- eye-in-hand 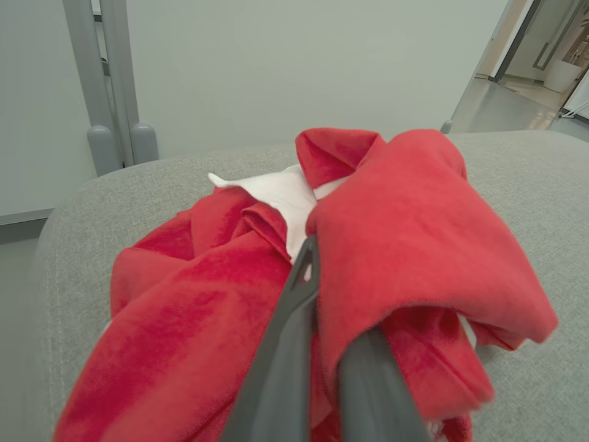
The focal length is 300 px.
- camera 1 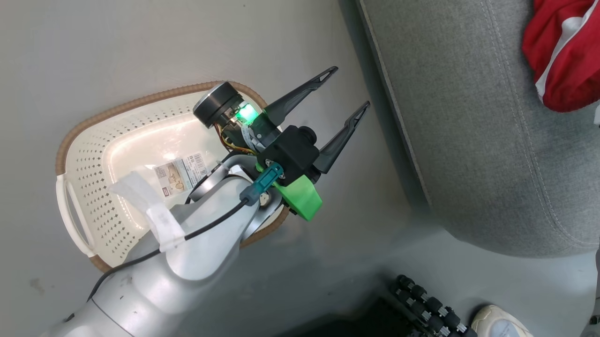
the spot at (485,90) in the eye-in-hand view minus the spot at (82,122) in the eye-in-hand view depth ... 250.4 cm
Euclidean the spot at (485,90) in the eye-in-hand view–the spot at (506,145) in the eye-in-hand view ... 330.3 cm
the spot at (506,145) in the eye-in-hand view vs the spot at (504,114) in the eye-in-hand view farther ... the spot at (504,114) in the eye-in-hand view
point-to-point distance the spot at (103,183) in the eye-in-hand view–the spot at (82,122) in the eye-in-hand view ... 34.6 cm
